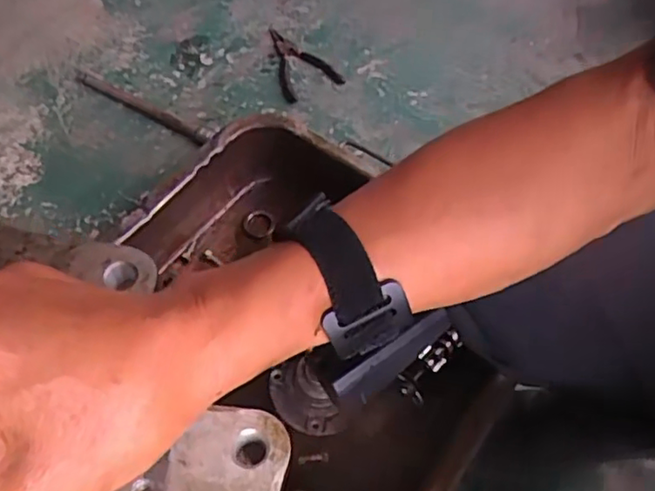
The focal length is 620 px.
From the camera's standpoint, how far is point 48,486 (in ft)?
0.63

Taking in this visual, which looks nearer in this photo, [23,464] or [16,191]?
[23,464]

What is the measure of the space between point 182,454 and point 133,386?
0.173ft

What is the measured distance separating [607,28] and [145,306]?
1.03 meters

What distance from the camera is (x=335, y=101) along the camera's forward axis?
3.012 feet

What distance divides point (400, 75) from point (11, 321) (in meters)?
0.83

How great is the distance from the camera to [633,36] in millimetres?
1053

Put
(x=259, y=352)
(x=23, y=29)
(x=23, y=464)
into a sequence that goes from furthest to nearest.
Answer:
1. (x=23, y=29)
2. (x=259, y=352)
3. (x=23, y=464)

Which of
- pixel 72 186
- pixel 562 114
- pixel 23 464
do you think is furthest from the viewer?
pixel 72 186

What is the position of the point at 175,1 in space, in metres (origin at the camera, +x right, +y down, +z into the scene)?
(-0.242, -0.389, 0.988)

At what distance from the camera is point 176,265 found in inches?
30.02

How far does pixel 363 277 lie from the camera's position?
248 mm

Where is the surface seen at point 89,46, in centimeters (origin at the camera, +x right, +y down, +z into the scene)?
(-36.0, -30.1, 93.8)

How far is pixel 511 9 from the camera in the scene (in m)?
1.03

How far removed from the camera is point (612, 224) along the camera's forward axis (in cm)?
29.6

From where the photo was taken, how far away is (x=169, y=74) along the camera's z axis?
0.93m

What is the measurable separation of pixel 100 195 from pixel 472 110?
542 millimetres

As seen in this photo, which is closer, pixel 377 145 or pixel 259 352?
pixel 259 352

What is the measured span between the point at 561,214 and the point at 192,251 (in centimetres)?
56.7

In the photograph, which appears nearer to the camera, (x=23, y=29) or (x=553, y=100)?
(x=553, y=100)

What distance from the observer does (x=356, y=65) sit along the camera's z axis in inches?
37.63

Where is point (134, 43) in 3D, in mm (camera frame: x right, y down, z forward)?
(-297, -310, 956)

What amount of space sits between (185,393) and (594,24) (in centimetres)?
103.1
